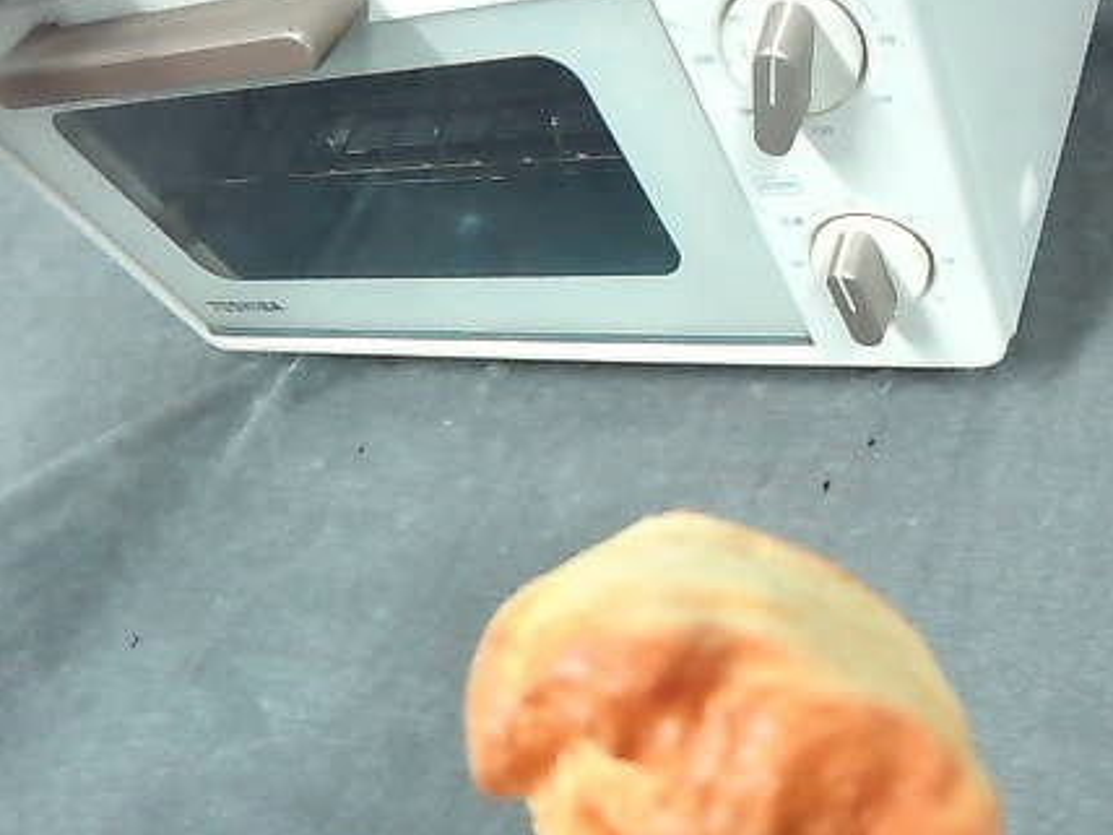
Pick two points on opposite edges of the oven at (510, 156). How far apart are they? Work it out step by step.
True size ≈ 37.9 cm
Edges: (9, 156), (1059, 156)
Apparent size = 1059 − 9 = 1050 px
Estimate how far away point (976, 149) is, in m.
0.314
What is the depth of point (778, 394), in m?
0.434
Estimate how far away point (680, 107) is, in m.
0.317
